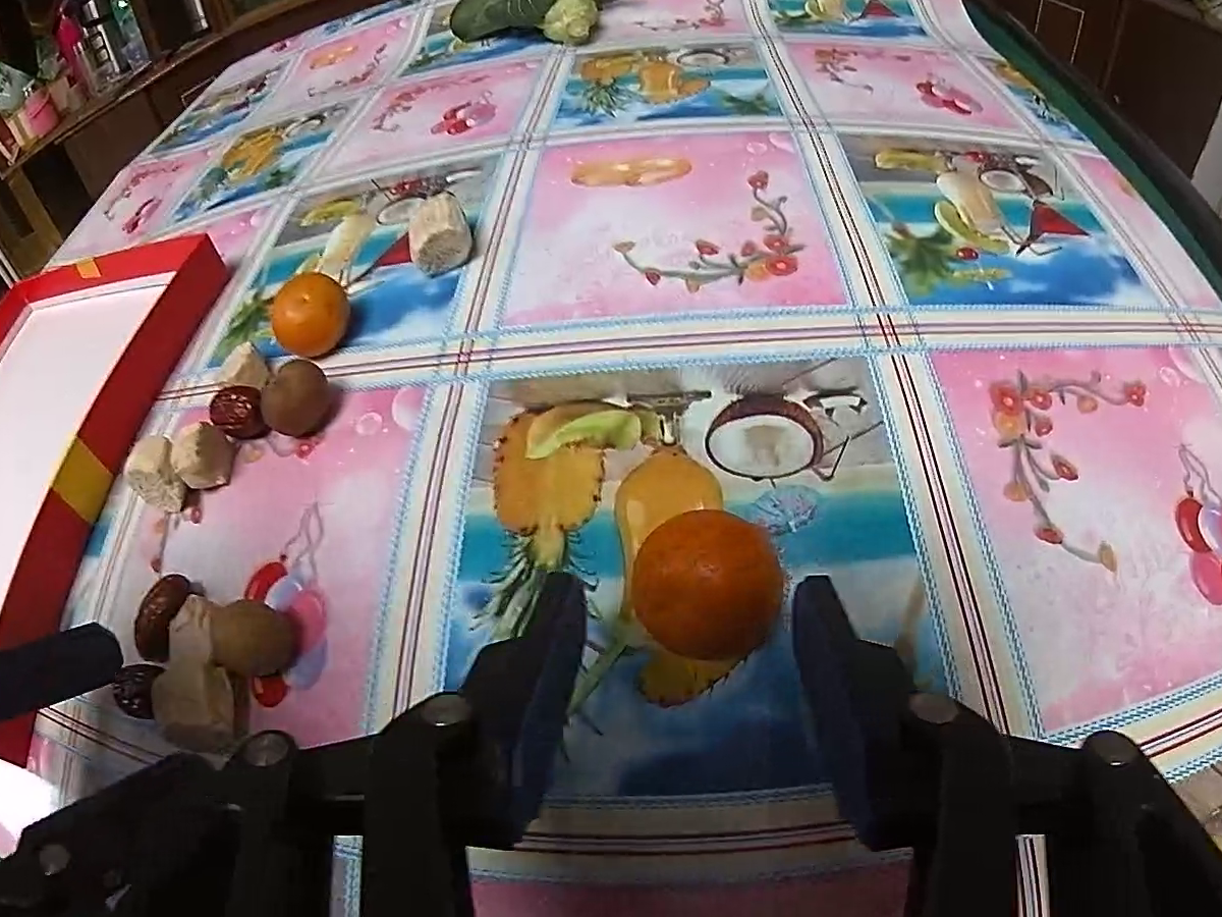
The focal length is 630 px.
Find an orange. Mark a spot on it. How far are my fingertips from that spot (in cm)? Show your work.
Where the fingertips would meet: at (689, 598), depth ~ 12.9 cm
Orange: at (706, 580), depth ~ 12.5 cm
Ahead = object depth - fingertip depth = 12.5 - 12.9 = -0.4 cm
Right of the fingertips ~ 0.3 cm
Down from the fingertips ~ -0.5 cm
Distance = sqrt(ahead**2 + right**2 + down**2) = sqrt((-0.4)**2 + 0.3**2 + (-0.5)**2) = 0.7 cm
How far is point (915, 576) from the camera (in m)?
0.150
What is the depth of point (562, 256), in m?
0.233
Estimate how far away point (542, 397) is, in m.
0.192
